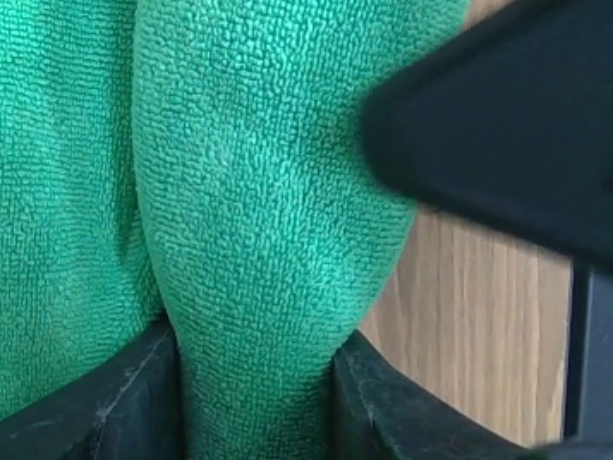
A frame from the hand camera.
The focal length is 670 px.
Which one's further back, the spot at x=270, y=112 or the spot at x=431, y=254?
The spot at x=431, y=254
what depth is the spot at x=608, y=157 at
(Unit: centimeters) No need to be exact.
8 cm
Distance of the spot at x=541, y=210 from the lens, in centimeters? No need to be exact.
8 cm
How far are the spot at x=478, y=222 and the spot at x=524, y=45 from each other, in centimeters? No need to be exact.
2 cm
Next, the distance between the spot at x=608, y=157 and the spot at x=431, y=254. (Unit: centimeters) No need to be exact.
14 cm
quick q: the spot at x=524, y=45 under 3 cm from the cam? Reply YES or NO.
NO
